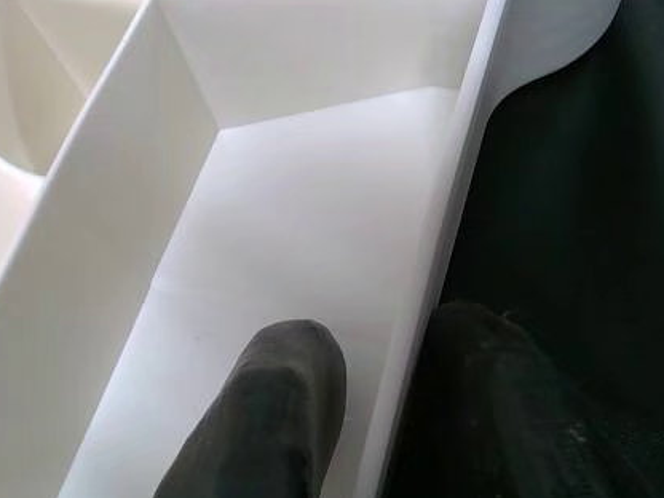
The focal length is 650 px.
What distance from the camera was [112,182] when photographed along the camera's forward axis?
122 mm

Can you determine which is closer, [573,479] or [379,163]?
[573,479]

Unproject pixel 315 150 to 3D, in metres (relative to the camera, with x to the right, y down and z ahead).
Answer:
(-0.004, -0.022, 0.146)

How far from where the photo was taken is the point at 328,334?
108mm

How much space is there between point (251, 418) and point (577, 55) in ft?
0.37

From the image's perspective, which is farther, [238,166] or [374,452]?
[238,166]

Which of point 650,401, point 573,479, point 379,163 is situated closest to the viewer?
point 573,479

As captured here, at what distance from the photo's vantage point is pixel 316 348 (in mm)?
90

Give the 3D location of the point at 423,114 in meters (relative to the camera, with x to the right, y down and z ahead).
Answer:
(0.019, -0.028, 0.139)

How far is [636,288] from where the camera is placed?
119 mm

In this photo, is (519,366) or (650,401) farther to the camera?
(650,401)

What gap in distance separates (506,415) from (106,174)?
0.09 meters

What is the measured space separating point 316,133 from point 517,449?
100mm

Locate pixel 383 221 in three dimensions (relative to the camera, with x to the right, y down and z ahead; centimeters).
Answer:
(1.0, -0.5, 13.0)

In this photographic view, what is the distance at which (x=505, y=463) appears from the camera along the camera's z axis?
62mm

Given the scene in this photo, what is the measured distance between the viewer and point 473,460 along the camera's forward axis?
6.7 cm

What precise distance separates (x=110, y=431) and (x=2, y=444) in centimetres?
2.2

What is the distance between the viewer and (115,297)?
0.12 meters

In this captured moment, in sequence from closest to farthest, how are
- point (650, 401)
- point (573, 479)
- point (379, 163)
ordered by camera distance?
point (573, 479)
point (650, 401)
point (379, 163)

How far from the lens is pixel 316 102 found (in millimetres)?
150

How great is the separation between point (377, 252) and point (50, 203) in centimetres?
5.9

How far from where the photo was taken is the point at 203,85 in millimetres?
148

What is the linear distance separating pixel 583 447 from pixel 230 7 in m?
0.11
